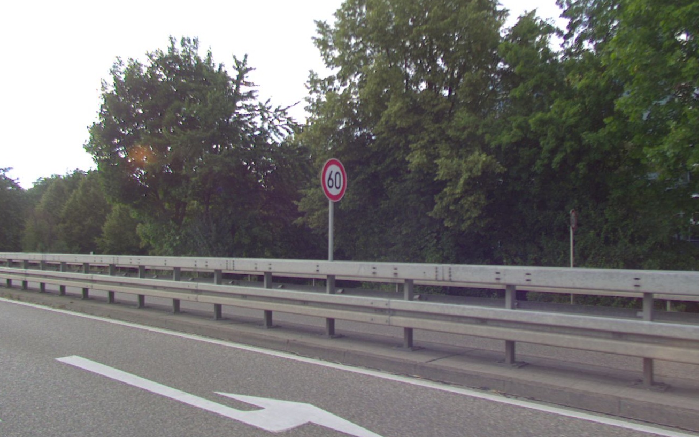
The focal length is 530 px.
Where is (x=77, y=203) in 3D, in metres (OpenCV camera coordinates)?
(-32.35, -1.75, 62.75)

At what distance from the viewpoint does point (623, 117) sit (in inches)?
619

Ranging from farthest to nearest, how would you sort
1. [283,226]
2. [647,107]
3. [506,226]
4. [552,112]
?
[283,226] > [506,226] > [552,112] > [647,107]

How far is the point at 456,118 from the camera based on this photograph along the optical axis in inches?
709

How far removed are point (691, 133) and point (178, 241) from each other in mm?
24005

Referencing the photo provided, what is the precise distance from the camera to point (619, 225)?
54.3 ft

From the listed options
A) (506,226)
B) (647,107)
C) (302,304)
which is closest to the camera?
(302,304)

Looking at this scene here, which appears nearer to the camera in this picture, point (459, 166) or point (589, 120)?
point (589, 120)

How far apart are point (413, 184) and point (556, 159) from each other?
531 centimetres

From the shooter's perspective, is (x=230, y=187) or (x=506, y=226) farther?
(x=230, y=187)

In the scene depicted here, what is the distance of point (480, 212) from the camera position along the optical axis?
56.9 ft

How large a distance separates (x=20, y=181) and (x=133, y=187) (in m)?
43.8

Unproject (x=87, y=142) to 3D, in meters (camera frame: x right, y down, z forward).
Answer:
(-15.50, -4.35, 31.25)

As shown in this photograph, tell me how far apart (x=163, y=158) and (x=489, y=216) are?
54.7 feet

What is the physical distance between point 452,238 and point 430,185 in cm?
210

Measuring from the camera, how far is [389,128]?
18.9 metres

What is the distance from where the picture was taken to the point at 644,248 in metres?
16.0

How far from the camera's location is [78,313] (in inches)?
430

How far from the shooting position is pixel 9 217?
55.9 metres

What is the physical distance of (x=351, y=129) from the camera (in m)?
20.5

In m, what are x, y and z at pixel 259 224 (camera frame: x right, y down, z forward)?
(-4.58, 0.31, 27.11)

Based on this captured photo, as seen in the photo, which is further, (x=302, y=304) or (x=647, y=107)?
(x=647, y=107)

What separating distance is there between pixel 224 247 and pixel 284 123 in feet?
29.2
